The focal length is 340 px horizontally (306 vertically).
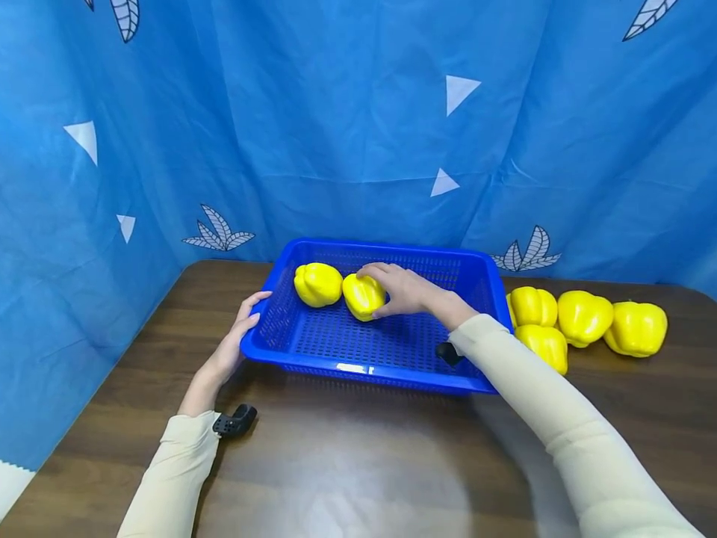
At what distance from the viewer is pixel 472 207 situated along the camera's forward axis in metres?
0.60

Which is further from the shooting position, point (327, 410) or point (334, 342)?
point (334, 342)

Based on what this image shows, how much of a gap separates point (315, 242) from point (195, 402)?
337 millimetres

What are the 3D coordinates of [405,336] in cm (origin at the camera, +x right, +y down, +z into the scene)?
(7.5, 12.2, 56.4)

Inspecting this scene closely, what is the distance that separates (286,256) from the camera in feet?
1.89

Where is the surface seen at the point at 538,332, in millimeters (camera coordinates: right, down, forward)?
(254, 99, 503)

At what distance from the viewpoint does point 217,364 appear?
43.0 cm

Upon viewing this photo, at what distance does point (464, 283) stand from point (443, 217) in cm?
13.2

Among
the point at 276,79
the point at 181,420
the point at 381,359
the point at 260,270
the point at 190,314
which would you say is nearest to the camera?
the point at 181,420

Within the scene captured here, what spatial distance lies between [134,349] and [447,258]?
55.0 cm

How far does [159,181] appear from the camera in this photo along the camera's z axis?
56.9cm

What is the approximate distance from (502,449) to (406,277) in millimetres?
269

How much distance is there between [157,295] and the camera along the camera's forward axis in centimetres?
60.2

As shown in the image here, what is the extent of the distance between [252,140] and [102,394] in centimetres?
47.9

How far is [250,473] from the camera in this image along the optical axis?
1.348 feet

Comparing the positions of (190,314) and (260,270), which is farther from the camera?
(260,270)

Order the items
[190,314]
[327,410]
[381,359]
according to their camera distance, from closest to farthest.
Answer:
1. [327,410]
2. [381,359]
3. [190,314]

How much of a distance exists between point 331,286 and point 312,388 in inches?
6.99

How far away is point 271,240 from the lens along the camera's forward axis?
686mm

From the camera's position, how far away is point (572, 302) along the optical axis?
1.820 feet

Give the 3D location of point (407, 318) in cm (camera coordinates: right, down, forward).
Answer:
(8.3, 9.4, 58.8)

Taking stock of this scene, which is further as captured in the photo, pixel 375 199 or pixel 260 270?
pixel 260 270

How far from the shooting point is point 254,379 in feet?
1.67
